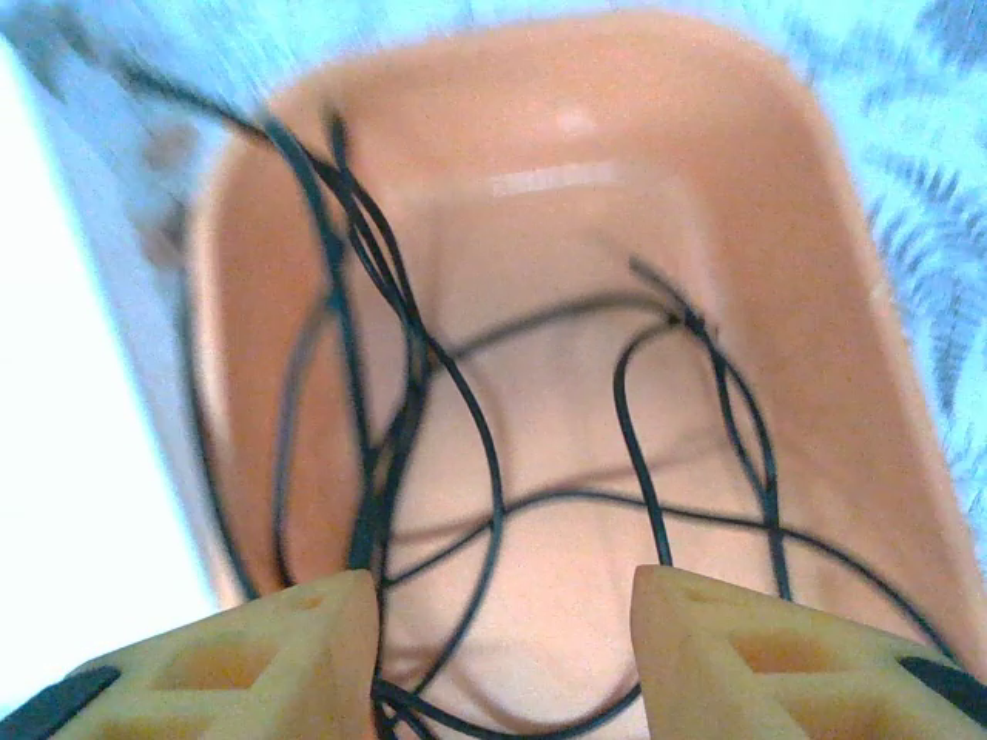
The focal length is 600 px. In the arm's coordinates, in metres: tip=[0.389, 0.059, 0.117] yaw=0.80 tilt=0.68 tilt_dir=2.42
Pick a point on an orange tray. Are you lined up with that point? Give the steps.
Orange tray: pixel (833, 278)
Where the gripper would land if it went straight down: (513, 556)
Error right in the picture ~ 0.083 m
Error up in the picture ~ 0.070 m
Picture right, in the arm's axes = (cos(yaw), sin(yaw)) = (cos(0.80), sin(0.80)) = (0.697, 0.717)
Picture up, in the arm's axes = (-sin(yaw), cos(yaw)) = (-0.717, 0.697)
Move = error right * picture right + error up * picture up = 0.083 * (0.697, 0.717) + 0.070 * (-0.717, 0.697) = (0.008, 0.108) m
New position = tip + move = (0.389, 0.059) + (0.008, 0.108) = (0.397, 0.167) m
Length of the move = sqrt(0.008**2 + 0.108**2) = 0.108 m
Lined up (within 0.02 m)? 0.108 >= 0.02, so no
